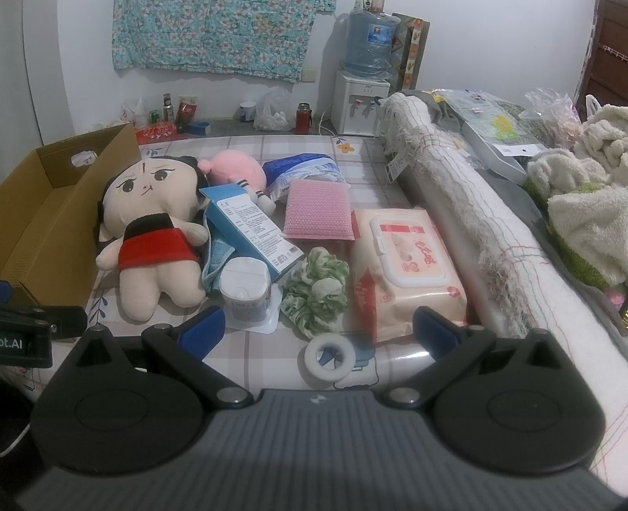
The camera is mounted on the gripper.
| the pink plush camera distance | 15.9 inches |
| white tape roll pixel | (330, 356) |
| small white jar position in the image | (245, 293) |
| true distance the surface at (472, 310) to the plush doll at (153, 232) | 14.0 inches |
